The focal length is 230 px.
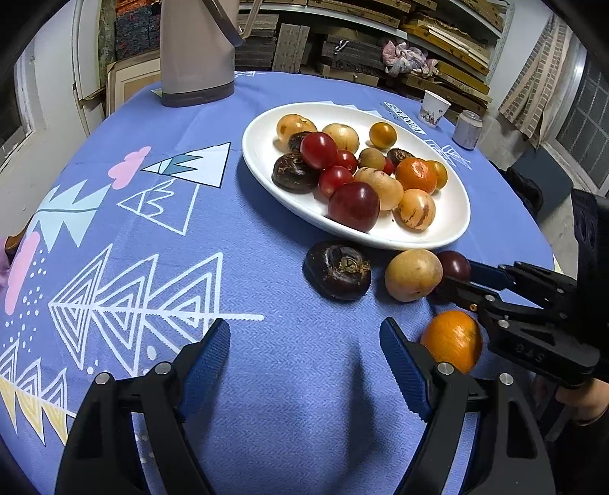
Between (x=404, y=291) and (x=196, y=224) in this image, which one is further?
(x=196, y=224)

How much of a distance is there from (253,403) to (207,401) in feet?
0.089

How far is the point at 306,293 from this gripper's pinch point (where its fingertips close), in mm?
31

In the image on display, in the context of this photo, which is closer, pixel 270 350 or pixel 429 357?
pixel 429 357

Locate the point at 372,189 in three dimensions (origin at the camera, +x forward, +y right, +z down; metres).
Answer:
(0.165, 0.051, -0.053)

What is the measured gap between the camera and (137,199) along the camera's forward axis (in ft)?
0.596

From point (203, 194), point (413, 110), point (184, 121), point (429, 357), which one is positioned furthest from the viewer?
point (413, 110)

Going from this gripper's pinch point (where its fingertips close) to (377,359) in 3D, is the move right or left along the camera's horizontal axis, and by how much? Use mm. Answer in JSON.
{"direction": "right", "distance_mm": 48}

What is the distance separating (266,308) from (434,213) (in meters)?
0.166

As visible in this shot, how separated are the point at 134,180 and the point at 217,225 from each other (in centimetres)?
13.1

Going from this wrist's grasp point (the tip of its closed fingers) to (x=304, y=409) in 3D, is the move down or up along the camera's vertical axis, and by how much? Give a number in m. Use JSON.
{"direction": "down", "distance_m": 0.052}

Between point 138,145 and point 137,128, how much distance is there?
0.249 feet

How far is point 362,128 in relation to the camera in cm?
29.7

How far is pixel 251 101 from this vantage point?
13.68 inches

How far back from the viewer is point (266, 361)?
129mm

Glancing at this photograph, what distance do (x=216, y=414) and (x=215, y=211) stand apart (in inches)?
6.07

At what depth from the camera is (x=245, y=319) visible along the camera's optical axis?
0.463 feet

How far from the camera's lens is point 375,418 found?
11.6 cm

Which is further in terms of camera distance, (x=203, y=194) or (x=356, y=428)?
(x=203, y=194)

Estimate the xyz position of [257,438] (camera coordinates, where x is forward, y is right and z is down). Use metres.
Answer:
(0.101, -0.027, 0.100)

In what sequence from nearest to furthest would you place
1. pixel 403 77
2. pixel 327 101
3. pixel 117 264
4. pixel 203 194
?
pixel 117 264 < pixel 203 194 < pixel 327 101 < pixel 403 77

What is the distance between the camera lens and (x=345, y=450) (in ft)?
0.336

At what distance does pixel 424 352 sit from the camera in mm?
84

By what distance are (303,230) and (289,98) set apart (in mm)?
342

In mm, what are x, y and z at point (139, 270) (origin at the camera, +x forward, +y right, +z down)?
(144, -125, 9)

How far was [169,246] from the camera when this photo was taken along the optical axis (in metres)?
0.160

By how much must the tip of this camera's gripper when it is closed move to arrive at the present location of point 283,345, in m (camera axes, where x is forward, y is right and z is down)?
(0.006, -0.013, 0.018)
